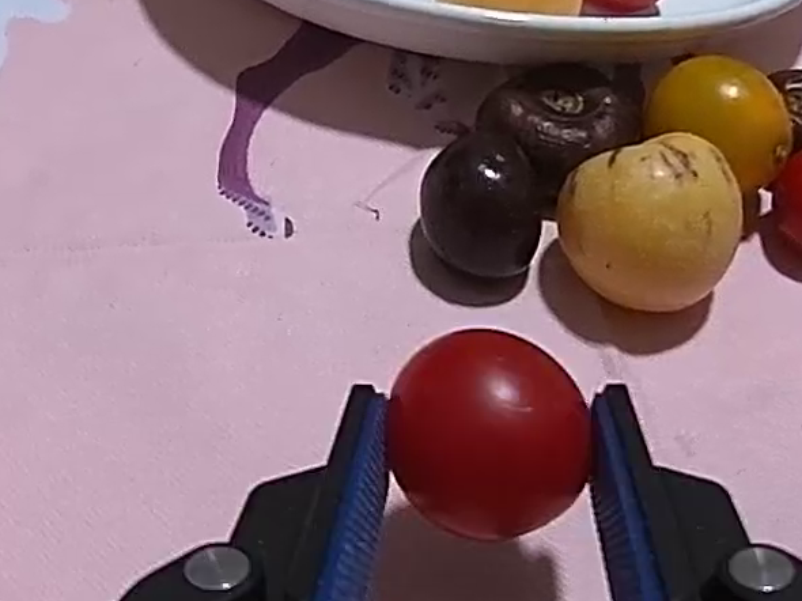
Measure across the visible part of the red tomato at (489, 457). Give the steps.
True span: about 3.1 cm
Edge pixels: (489, 329), (489, 541)
Span in the image = 541 - 329 = 212 px
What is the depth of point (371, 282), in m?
0.189
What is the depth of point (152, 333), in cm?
17.0
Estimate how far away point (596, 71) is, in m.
0.223
